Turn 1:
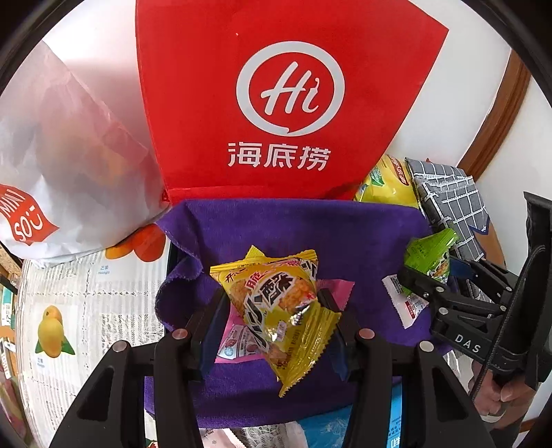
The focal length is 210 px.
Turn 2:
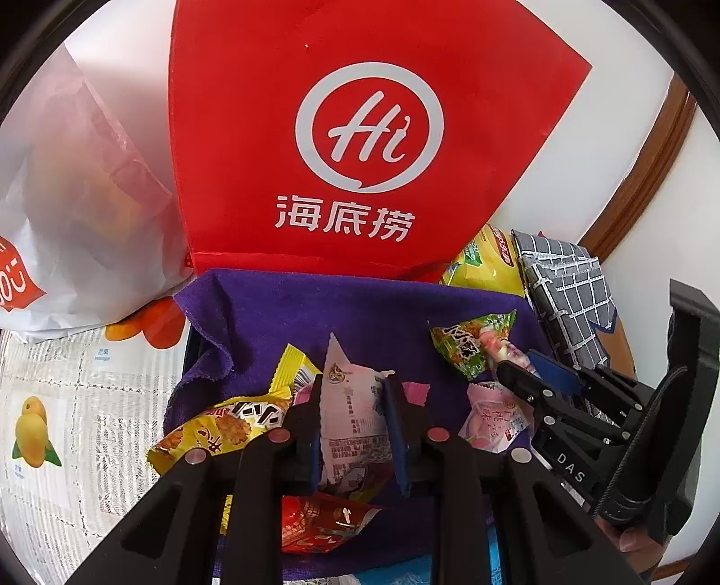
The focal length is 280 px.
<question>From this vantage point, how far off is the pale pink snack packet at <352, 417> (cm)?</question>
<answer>That's 10.5 cm.</answer>
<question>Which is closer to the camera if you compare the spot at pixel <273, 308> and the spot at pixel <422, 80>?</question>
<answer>Pretty sure it's the spot at pixel <422, 80>.</answer>
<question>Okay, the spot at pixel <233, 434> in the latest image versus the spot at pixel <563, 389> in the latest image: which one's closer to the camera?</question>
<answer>The spot at pixel <233, 434> in the latest image, by the look of it.</answer>
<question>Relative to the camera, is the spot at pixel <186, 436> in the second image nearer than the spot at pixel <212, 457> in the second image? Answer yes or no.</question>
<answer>no</answer>
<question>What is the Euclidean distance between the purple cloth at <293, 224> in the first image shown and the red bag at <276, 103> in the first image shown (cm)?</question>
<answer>My estimate is 13.6 cm.</answer>
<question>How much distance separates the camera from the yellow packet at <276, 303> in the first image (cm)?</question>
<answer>8.3 cm from the camera.</answer>
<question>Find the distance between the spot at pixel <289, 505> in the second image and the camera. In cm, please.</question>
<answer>Depth: 9.8 cm.</answer>
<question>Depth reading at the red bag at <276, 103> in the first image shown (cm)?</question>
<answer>13.9 cm from the camera.</answer>
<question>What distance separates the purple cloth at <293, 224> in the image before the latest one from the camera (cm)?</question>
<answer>Roughly 24.1 cm from the viewpoint.</answer>
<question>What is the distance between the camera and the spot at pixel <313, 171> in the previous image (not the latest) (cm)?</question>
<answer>Close to 20.4 cm.</answer>
